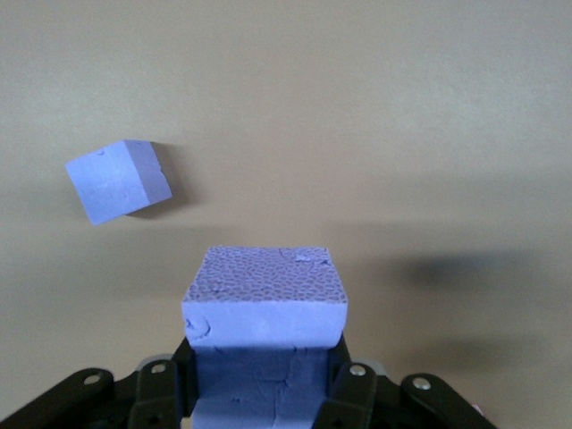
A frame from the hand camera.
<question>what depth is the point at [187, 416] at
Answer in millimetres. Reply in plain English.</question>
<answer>The point at [187, 416] sits 121 mm from the camera.</answer>
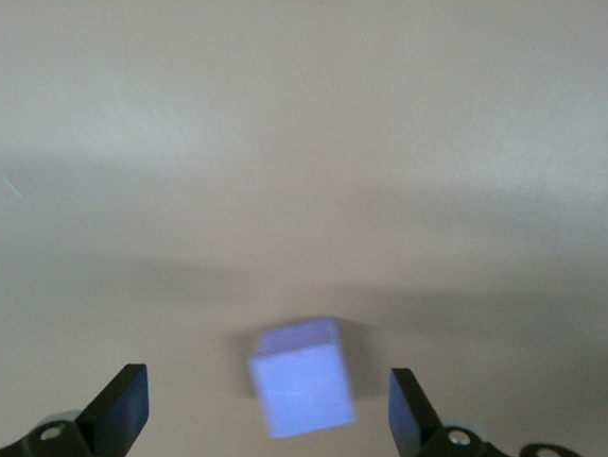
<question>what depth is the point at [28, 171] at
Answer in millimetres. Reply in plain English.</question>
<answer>The point at [28, 171] sits 338 mm from the camera.</answer>
